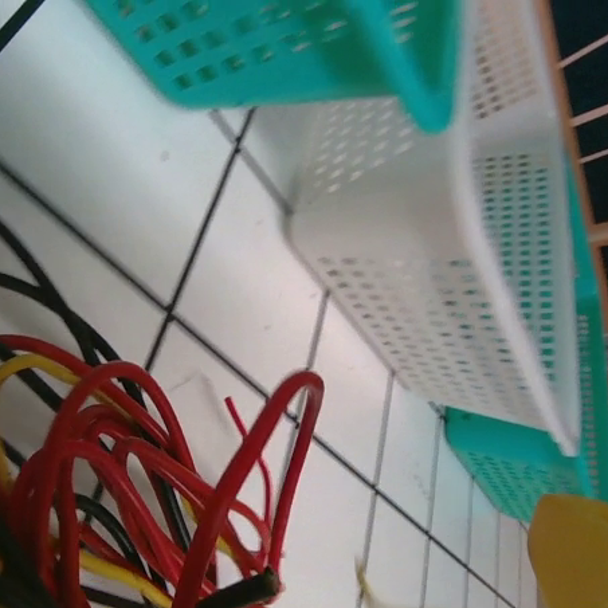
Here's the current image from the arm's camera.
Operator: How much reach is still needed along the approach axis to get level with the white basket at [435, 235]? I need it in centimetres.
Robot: 13.8 cm.
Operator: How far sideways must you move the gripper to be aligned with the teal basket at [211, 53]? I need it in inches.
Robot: Left: 0.7 in.
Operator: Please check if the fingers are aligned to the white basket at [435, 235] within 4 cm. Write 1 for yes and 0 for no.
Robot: 0
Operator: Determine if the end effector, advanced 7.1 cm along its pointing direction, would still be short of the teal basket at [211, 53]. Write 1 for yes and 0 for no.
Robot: 1
